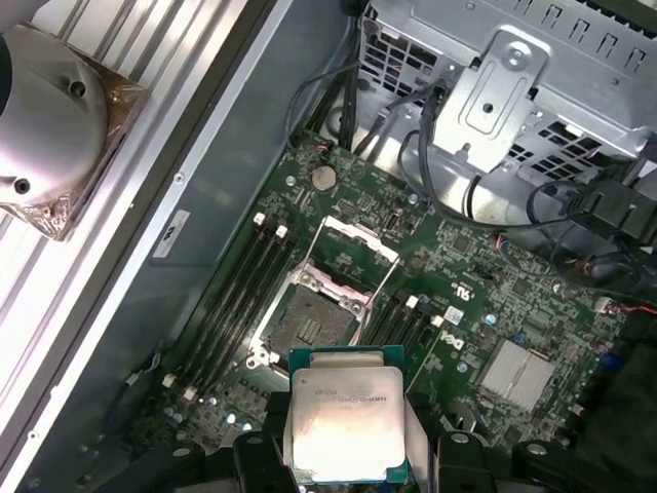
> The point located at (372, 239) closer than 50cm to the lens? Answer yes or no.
yes
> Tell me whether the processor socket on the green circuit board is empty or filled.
The socket is empty, with its bare contact area exposed.
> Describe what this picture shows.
A black gripper holds a processor above a green motherboard inside an open metal computer case, with black cables and a vented metal panel nearby.
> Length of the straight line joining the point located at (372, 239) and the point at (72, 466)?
A straight line from the point located at (372, 239) to the point at (72, 466) would be 24.0cm long.
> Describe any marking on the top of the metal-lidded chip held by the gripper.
It has small, faint lines of printed text on its silver lid.
